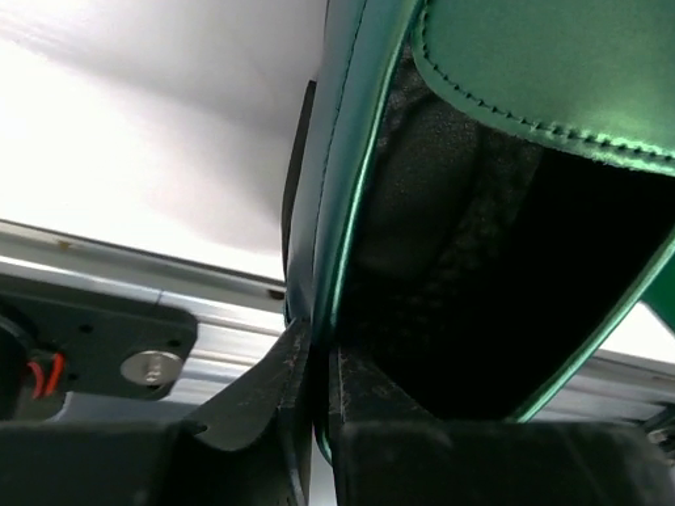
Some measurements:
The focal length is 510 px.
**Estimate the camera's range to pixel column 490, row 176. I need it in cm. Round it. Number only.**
17

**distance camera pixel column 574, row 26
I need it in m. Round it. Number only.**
0.09

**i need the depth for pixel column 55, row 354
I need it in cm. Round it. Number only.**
25

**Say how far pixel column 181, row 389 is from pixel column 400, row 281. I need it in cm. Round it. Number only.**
18

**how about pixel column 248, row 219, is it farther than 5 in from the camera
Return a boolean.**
true

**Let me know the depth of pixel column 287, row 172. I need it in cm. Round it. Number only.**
20

